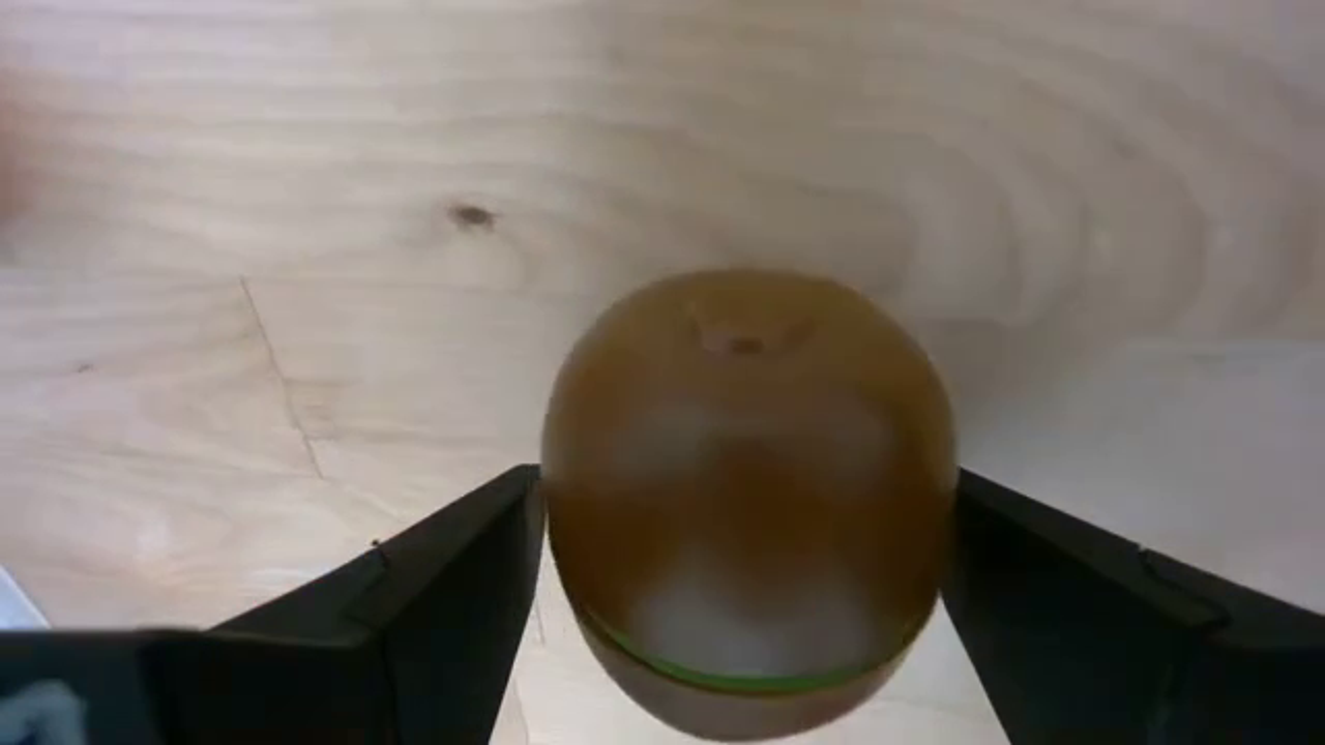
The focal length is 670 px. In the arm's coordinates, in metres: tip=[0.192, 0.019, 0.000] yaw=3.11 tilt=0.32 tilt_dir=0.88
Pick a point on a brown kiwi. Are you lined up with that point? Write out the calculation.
Brown kiwi: pixel (748, 508)
Spot straight below the gripper: (730, 489)
Gap right in the image ≈ 0.004 m
Gap up in the image ≈ 0.021 m (measured parallel to the ground, though from here the point appears below the landing spot)
Image right, in the arm's axes = (cos(yaw), sin(yaw)) = (cos(3.11), sin(3.11)) = (-1.000, 0.032)
Image up, in the arm's axes = (-sin(yaw), cos(yaw)) = (-0.032, -1.000)
Move = gap right × image right + gap up × image up = 0.004 × (-1.000, 0.032) + 0.021 × (-0.032, -1.000) = (-0.005, -0.021) m
Goal = tip + move = (0.192, 0.019) + (-0.005, -0.021) = (0.187, -0.002) m
Distance to move = √((-0.005)² + (-0.021)²) = 0.022 m
Lined up (within 0.02 m)? 0.022 ≥ 0.02, so no
